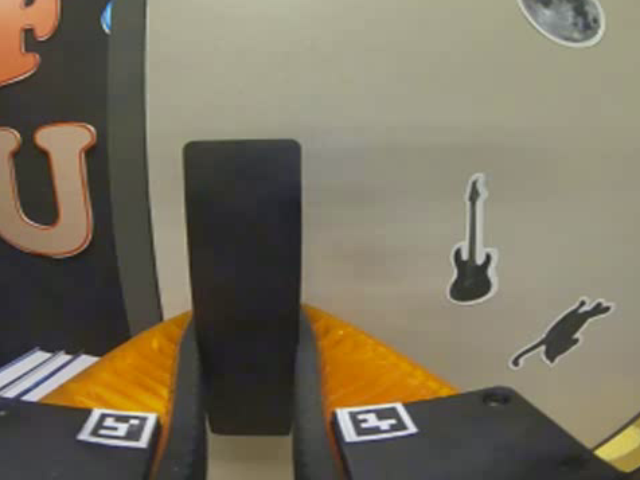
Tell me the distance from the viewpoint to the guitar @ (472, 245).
About 16.9 centimeters from the camera.
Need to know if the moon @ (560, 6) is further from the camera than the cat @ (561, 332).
No
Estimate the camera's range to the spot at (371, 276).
Maybe 17.0 centimeters.
